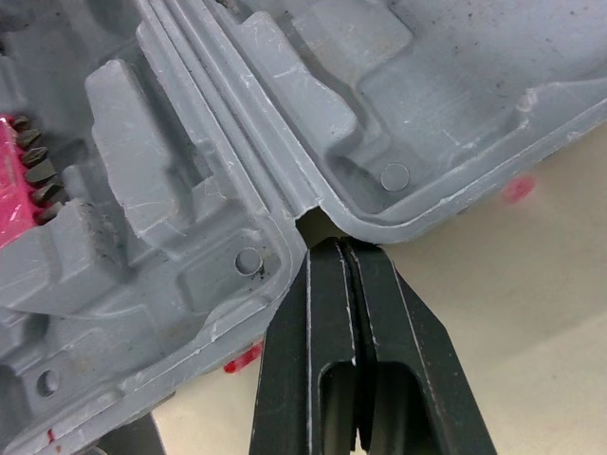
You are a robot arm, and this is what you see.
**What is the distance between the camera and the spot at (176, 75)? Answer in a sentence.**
Relative to the camera, the spot at (176, 75) sits at a depth of 116 mm.

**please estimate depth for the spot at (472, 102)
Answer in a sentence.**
Along the camera's viewing axis, the spot at (472, 102) is 100 mm out.

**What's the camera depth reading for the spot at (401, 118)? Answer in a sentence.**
The camera sees the spot at (401, 118) at a depth of 104 mm.

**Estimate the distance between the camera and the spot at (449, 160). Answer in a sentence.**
The camera sees the spot at (449, 160) at a depth of 97 mm.

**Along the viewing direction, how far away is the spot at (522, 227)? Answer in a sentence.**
The z-distance from the camera to the spot at (522, 227) is 99 mm.

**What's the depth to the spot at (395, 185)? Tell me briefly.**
The depth of the spot at (395, 185) is 100 mm.

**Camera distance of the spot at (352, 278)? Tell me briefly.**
The spot at (352, 278) sits 80 mm from the camera.

